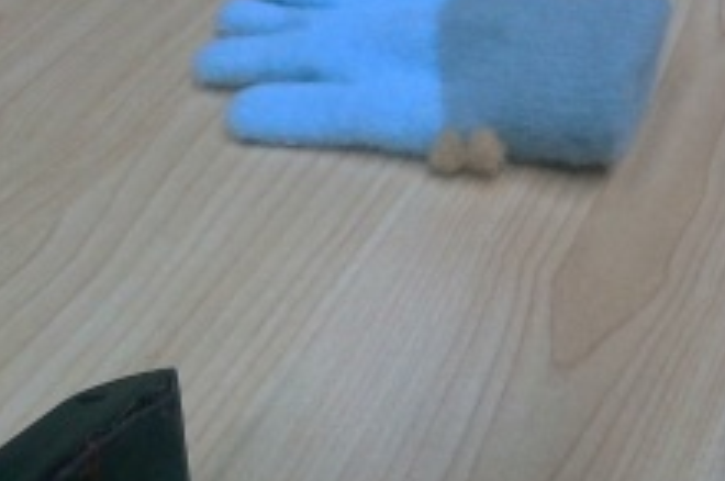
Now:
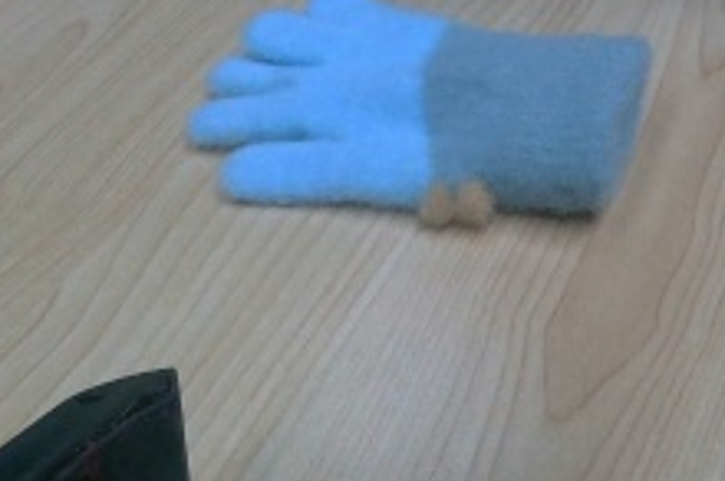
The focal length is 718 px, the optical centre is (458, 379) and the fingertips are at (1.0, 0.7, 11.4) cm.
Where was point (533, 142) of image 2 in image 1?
[548, 91]
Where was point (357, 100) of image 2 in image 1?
[370, 43]
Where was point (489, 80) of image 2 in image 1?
[506, 28]
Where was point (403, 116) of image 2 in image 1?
[417, 61]
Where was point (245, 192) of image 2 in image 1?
[252, 132]
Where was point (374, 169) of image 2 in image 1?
[385, 113]
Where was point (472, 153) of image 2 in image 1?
[486, 100]
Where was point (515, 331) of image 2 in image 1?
[523, 279]
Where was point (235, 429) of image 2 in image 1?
[237, 365]
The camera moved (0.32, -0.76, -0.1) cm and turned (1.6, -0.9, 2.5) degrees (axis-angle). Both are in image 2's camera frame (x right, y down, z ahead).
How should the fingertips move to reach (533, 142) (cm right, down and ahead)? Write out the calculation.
Same point in image 1: (548, 91)
Lens distortion: small
With the camera's turn undone = (548, 91) rotated by (-1.6, 0.9, -2.5) degrees = (546, 110)
Parallax in y = 110 - 142 = -32 px
Pixels from centre = 110 - 379 = -269 px
Depth = (focal length * move down - pixels from centre * move ahead) / parallax = (718 * (-0.76) - (-269) * (-0.1)) / (-32) = (-545.68 - 26.9) / (-32) = -572.58 / (-32) = 17.9 cm
Right of the camera = (x - centre x) * depth / focal length = (533 - 458) * 17.9 / 718 = 1.9 cm
Down from the camera = (y - centre y) * depth / focal length = (142 - 379) * 17.9 / 718 = -5.9 cm
Offset = (right, down, depth) - fingertips = (1.9, -5.9, 17.9) - (1.0, 0.7, 11.4) = (0.9, -6.6, 6.5) cm
Between the fingers? no
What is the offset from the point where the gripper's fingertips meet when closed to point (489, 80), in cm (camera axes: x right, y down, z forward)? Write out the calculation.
Same point in image 1: (506, 28)
Lens distortion: small
With the camera's turn undone = (506, 28) rotated by (-1.6, 0.9, -2.5) degrees = (502, 50)
Parallax in y = 50 - 80 = -30 px
Pixels from centre = 50 - 379 = -329 px
Depth = (focal length * move down - pixels from centre * move ahead) / parallax = (718 * (-0.76) - (-329) * (-0.1)) / (-30) = (-545.68 - 32.9) / (-30) = -578.58 / (-30) = 19.3 cm
Right of the camera = (x - centre x) * depth / focal length = (489 - 458) * 19.3 / 718 = 0.8 cm
Down from the camera = (y - centre y) * depth / focal length = (80 - 379) * 19.3 / 718 = -8.0 cm
Offset = (right, down, depth) - fingertips = (0.8, -8.0, 19.3) - (1.0, 0.7, 11.4) = (-0.2, -8.7, 7.9) cm
Between the fingers? no
